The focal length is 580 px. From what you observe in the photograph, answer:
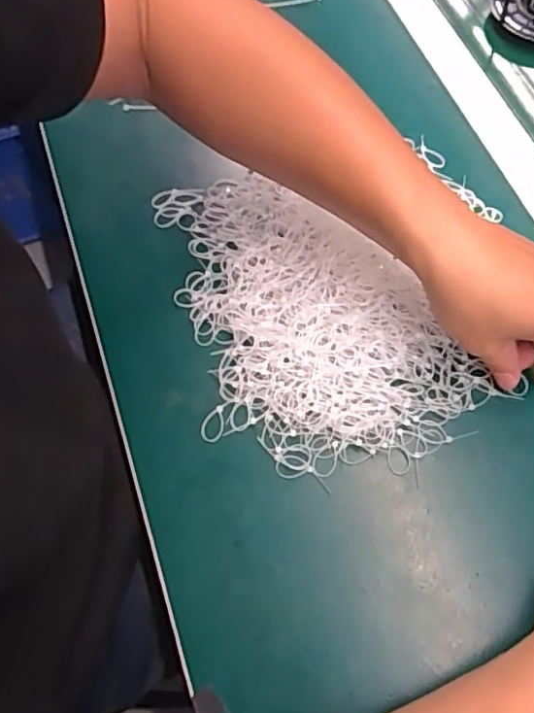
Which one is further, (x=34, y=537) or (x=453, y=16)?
(x=453, y=16)

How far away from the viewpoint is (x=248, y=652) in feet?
1.083

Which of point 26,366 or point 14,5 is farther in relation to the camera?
point 26,366

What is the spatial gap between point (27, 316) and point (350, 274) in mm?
200

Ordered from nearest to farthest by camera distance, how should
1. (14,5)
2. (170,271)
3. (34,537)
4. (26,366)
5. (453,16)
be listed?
1. (14,5)
2. (34,537)
3. (26,366)
4. (170,271)
5. (453,16)

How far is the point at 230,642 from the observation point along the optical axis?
1.096 feet

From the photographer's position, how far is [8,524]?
0.968ft

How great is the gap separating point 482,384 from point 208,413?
18.8 centimetres

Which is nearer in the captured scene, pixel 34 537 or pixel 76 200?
pixel 34 537

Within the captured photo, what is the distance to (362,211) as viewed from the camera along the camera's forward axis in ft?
1.064

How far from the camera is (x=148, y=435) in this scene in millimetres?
402

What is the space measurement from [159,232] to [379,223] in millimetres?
212

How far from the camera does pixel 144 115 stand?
532 millimetres

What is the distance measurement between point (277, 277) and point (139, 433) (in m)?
0.143

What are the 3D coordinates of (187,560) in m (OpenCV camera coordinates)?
(-0.043, 0.126, 0.359)

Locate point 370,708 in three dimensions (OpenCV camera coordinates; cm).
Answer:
(5.9, 19.1, 30.1)

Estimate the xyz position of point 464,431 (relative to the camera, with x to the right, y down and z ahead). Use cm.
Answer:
(13.6, 5.2, 37.3)

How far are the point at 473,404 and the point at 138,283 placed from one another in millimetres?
262

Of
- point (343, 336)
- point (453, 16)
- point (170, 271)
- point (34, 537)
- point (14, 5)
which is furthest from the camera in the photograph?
point (453, 16)

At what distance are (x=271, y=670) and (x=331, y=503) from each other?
0.101 metres

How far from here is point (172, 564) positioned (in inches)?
14.13

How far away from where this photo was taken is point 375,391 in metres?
0.378

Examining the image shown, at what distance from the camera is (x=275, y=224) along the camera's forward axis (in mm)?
436
